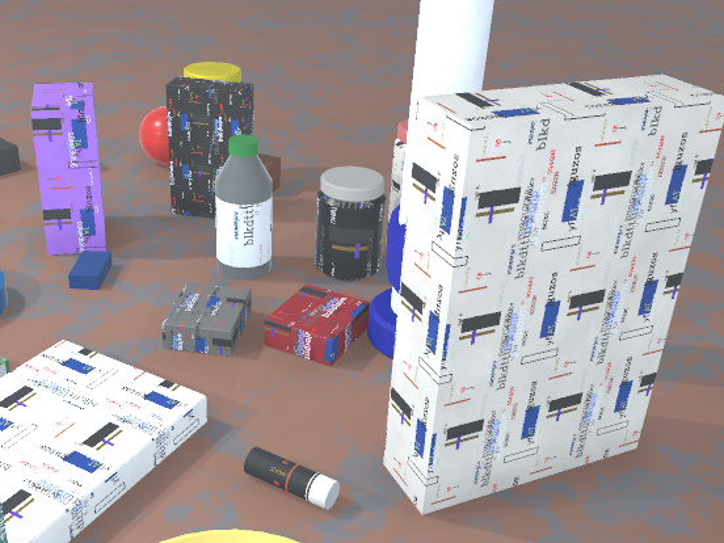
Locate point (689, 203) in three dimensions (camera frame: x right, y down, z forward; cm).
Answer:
(22.2, -4.6, 59.9)

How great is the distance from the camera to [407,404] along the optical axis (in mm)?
613

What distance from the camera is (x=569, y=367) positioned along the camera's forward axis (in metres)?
0.620

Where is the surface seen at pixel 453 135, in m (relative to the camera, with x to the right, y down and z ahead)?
(0.052, -0.078, 0.505)

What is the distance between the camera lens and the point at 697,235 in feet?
3.565

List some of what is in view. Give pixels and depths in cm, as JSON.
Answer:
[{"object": "box", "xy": [316, 324], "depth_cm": 78.7}, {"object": "block", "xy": [89, 270], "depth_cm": 87.8}, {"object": "bottle", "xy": [243, 213], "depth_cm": 87.6}]

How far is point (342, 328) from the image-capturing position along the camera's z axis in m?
0.784

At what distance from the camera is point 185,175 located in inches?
40.27

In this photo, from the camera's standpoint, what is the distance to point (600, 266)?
587 millimetres

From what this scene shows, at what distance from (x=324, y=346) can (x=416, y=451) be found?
185 mm

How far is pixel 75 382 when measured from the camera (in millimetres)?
691

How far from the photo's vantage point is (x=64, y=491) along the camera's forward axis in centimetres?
58.1

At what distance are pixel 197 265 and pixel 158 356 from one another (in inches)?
7.02
